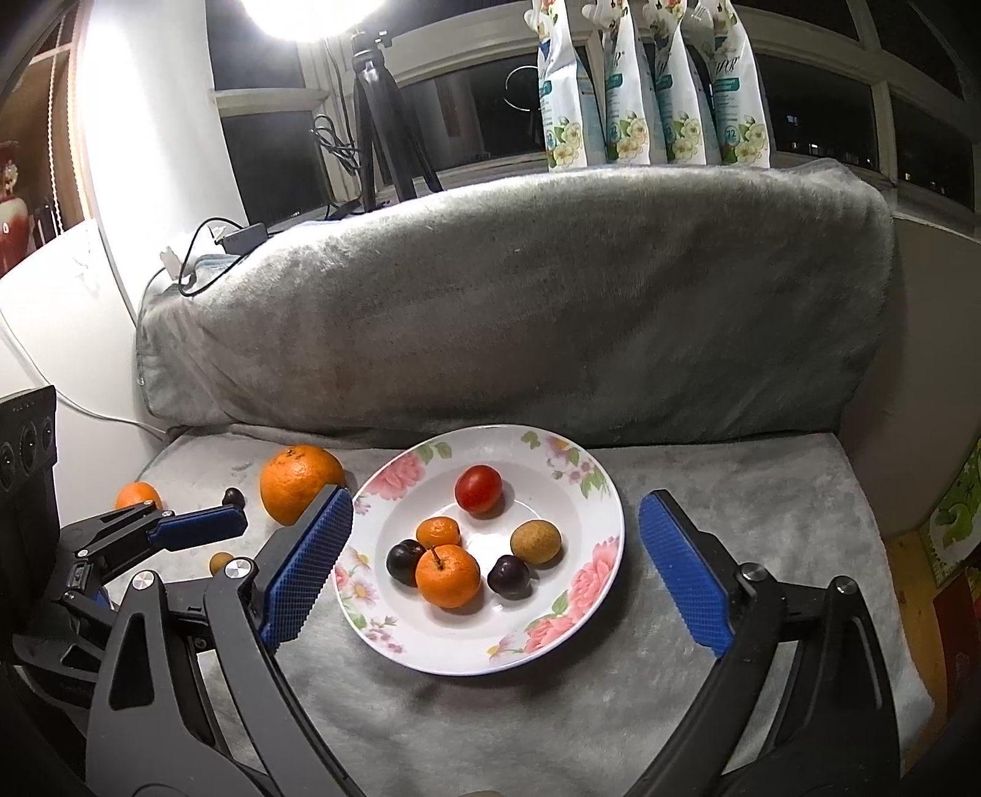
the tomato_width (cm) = 2.9
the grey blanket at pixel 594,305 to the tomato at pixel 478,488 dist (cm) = 13.6
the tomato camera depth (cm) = 23.8
